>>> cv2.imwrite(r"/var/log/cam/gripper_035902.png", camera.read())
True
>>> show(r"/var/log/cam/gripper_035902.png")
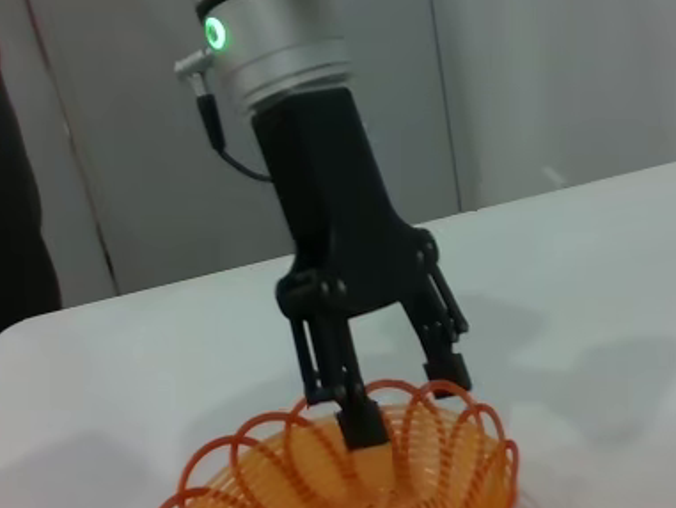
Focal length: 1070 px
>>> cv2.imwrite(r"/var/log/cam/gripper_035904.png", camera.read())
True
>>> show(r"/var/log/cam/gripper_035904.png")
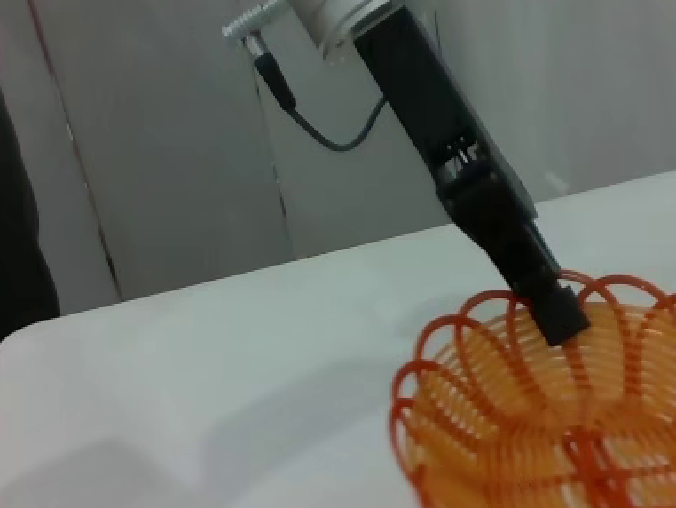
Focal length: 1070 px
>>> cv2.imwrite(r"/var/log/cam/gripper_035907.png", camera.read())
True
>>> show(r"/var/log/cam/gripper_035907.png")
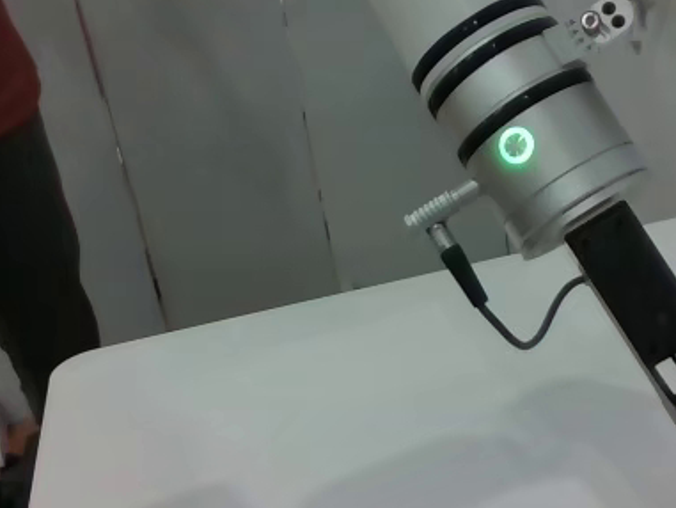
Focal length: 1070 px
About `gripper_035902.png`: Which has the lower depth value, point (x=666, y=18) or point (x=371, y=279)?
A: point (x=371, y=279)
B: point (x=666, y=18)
A
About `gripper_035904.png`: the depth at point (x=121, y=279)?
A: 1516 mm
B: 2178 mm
B
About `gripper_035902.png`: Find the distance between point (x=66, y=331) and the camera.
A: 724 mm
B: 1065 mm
A
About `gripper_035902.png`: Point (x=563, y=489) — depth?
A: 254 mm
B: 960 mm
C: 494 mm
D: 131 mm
C
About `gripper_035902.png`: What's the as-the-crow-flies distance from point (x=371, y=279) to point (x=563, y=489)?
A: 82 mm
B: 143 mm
B
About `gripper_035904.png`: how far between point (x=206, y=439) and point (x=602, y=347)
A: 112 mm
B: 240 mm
B
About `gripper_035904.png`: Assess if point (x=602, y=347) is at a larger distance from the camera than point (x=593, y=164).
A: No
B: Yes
A
